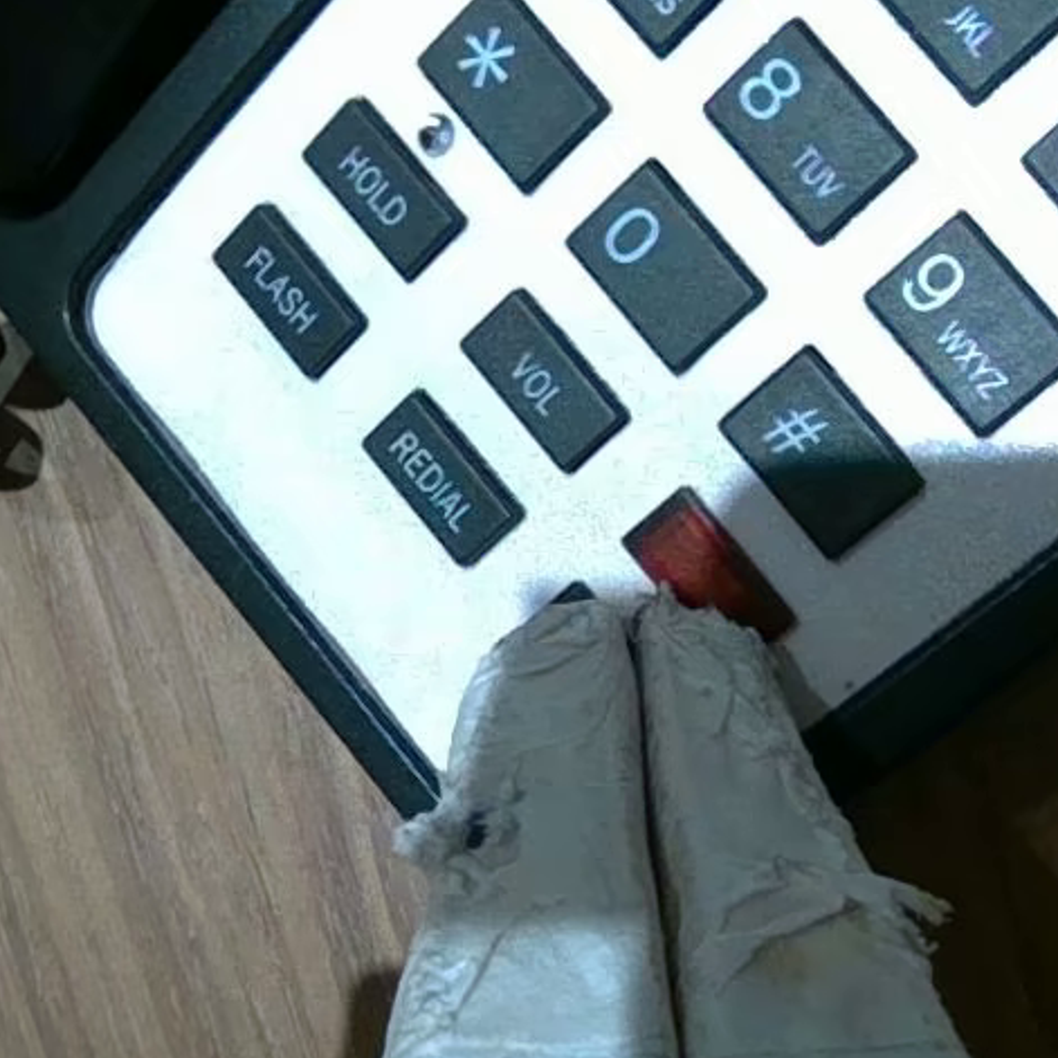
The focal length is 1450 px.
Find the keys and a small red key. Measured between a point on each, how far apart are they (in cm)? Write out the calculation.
Keys: at (816, 138), depth: about 11.3 cm
Small red key: at (710, 560), depth: about 12.3 cm
Difference in the image plane: about 3.3 cm
Depth difference = 12.3 - 11.3 = 1.0 cm
Straight-line distance = sqrt(difference in the image plane^2 + depth difference^2) = sqrt(3.3^2 + 1.0^2) = 3.4 cm
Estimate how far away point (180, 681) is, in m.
0.17
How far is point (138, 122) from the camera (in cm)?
13.1
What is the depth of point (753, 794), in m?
0.10
